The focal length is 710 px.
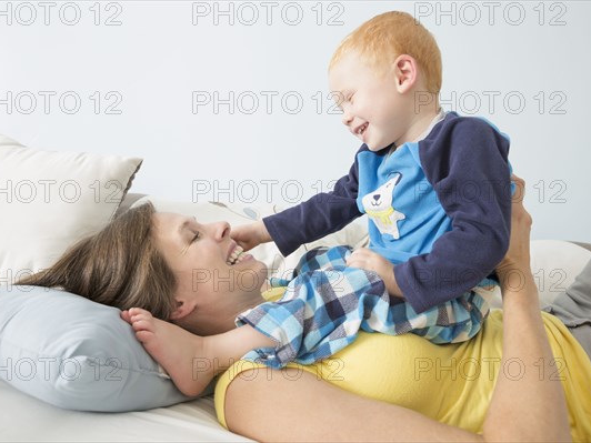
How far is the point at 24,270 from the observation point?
1961 mm

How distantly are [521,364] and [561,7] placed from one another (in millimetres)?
1887

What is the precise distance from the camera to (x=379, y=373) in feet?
3.68

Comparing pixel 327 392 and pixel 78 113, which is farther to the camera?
pixel 78 113

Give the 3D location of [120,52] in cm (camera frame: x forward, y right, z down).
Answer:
(278, -69, -66)

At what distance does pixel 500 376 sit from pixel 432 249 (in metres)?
0.22

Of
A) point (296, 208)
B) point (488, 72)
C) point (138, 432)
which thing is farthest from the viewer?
point (488, 72)

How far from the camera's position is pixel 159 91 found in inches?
109

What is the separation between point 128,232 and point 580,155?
74.5 inches

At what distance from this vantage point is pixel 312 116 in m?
2.69

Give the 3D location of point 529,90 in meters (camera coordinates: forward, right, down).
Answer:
(2.60, 0.86, -0.48)

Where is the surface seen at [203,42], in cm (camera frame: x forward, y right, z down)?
(272, -35, -69)

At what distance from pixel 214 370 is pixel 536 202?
1.83 metres

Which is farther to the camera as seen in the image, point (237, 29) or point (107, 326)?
point (237, 29)

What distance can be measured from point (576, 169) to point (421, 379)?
5.79ft

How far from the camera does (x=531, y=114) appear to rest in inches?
103

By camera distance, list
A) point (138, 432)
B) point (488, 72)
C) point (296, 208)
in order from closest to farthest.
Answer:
point (138, 432) < point (296, 208) < point (488, 72)

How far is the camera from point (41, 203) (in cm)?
206

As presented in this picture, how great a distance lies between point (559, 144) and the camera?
8.60ft

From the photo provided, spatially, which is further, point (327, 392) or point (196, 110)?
point (196, 110)

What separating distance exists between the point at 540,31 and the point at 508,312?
1.73m

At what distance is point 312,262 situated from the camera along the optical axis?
1.46 m

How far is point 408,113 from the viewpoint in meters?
1.29
